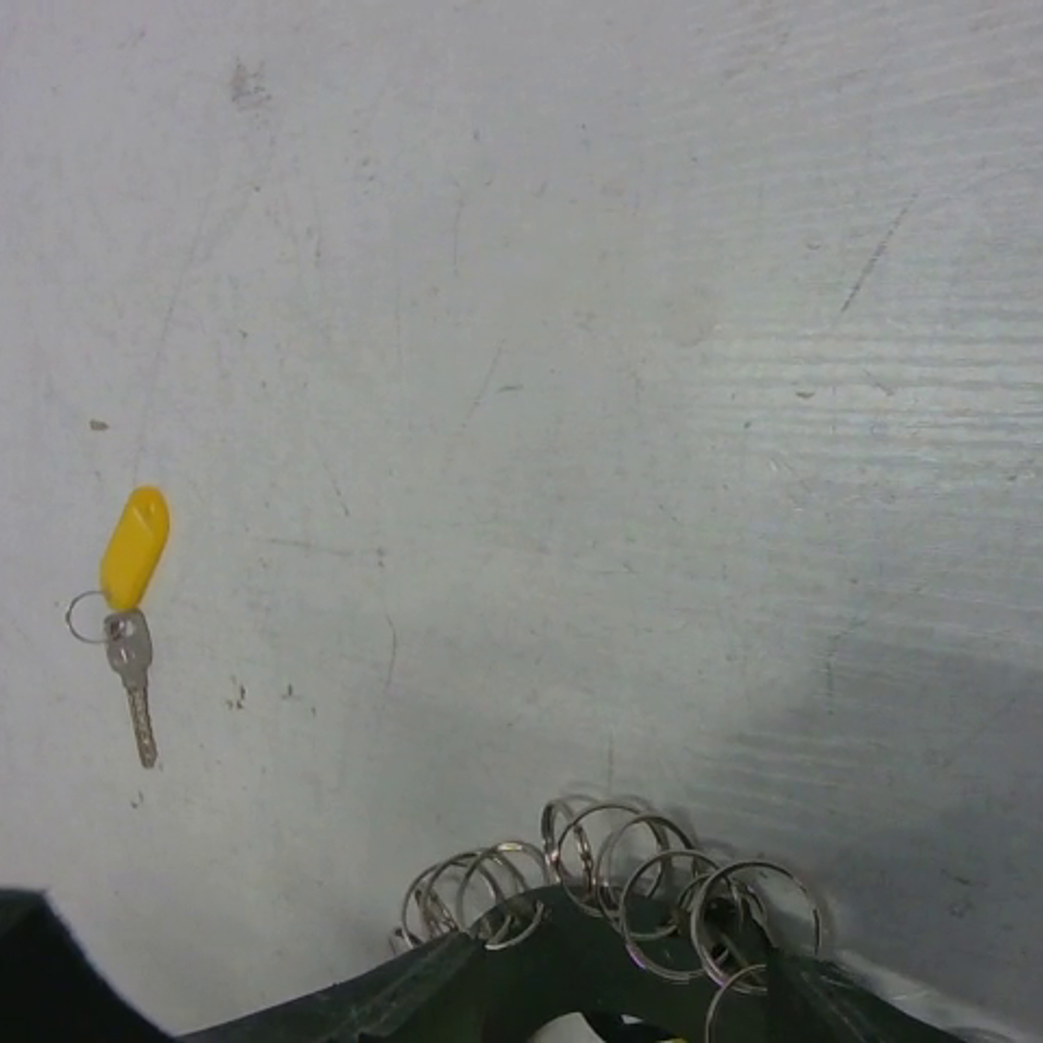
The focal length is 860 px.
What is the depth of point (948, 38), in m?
0.122
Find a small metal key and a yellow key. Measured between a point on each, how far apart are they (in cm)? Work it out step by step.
Small metal key: at (129, 635), depth: about 27.7 cm
Yellow key: at (142, 531), depth: about 26.4 cm
Offset in the image plane: about 3.6 cm
Depth offset = 27.7 - 26.4 = 1.3 cm
Total distance = sqrt(offset in the image plane^2 + depth offset^2) = sqrt(3.6^2 + 1.3^2) = 3.8 cm
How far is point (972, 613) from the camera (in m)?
0.131
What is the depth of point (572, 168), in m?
0.161
